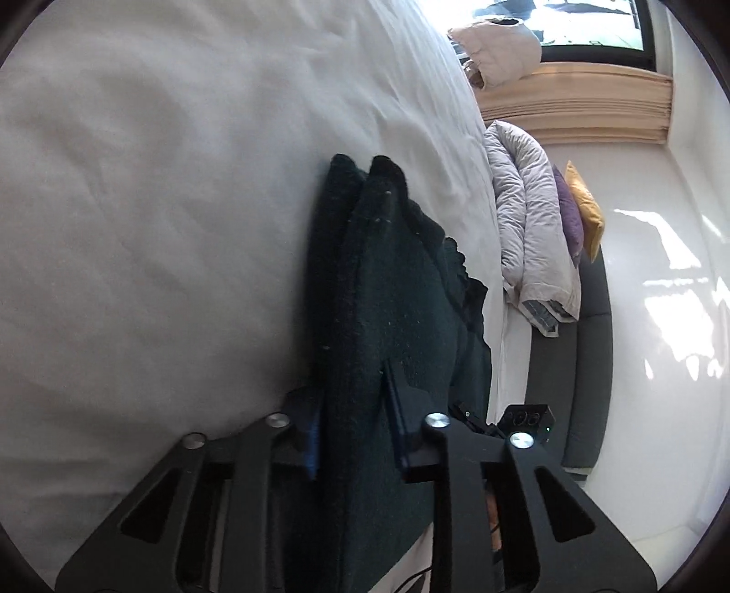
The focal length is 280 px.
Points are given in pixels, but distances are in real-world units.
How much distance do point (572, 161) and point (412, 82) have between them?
2.335m

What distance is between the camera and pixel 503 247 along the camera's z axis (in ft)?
3.295

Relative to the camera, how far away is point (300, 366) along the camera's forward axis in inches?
5.06

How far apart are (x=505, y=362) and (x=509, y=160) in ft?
2.939

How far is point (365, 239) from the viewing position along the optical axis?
131 mm

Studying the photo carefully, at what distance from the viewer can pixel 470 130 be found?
0.674 metres

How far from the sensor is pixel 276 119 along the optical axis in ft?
0.389

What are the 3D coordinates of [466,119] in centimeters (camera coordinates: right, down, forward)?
(30.2, -48.6, 64.6)

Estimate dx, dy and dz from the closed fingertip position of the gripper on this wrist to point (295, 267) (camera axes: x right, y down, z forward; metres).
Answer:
(-0.029, -0.046, 0.001)

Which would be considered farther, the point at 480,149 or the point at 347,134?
the point at 480,149

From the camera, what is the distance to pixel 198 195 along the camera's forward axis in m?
0.088

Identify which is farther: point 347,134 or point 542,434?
point 542,434

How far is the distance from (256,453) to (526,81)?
2304 millimetres

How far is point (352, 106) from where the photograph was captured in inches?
6.99

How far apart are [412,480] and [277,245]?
0.349 feet

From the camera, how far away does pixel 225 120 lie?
0.094m

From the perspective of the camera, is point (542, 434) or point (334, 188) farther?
point (542, 434)

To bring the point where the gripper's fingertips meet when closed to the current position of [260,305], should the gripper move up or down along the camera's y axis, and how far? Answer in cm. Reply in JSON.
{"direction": "up", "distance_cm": 2.9}

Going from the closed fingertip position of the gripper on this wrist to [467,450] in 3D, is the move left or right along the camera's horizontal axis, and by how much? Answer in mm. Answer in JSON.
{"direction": "right", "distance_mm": 29}

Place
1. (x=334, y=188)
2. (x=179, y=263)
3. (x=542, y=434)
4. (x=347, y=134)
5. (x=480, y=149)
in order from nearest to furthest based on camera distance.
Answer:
1. (x=179, y=263)
2. (x=334, y=188)
3. (x=347, y=134)
4. (x=542, y=434)
5. (x=480, y=149)

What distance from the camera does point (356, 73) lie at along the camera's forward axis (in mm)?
183

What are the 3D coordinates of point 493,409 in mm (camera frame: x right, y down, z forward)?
(487, 425, 882)

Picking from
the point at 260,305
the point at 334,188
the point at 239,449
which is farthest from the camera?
the point at 334,188

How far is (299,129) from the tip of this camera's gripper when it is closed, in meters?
0.127

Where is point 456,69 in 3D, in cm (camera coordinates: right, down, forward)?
(32.9, -75.7, 69.7)

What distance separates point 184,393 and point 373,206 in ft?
0.397

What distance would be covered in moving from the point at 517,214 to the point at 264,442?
1207mm
